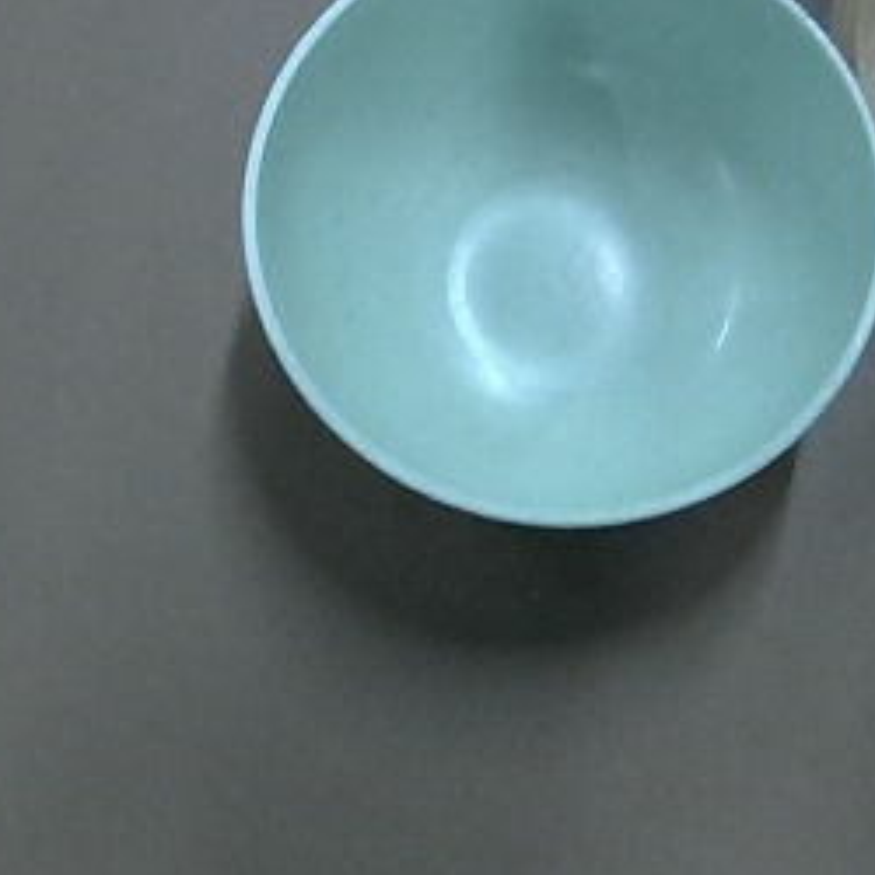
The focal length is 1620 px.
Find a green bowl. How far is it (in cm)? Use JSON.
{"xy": [568, 222], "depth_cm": 38.1}
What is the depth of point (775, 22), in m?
0.345
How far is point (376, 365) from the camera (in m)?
0.355
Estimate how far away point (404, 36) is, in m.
0.354
